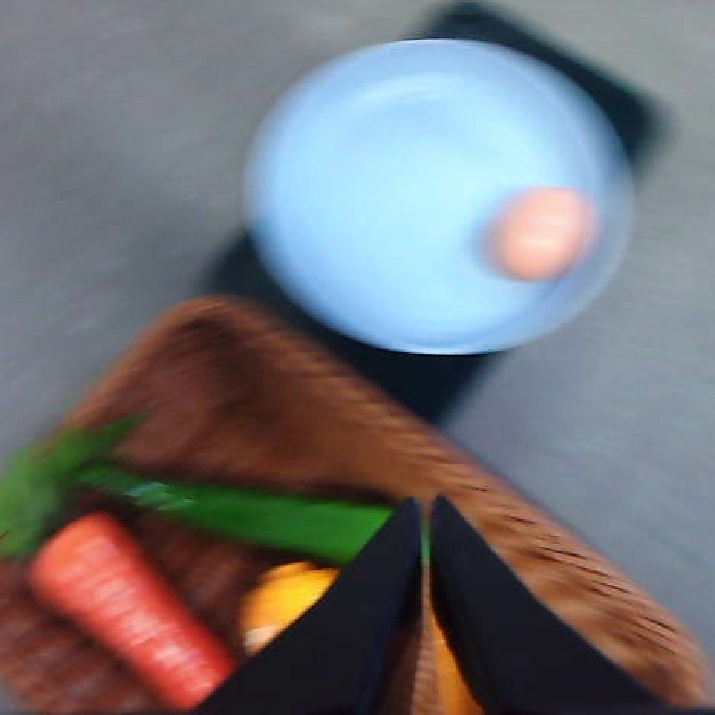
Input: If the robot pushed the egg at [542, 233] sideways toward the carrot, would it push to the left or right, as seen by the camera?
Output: left
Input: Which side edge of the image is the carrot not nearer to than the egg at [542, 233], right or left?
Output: right
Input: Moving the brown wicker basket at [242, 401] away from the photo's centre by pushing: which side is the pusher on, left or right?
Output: right
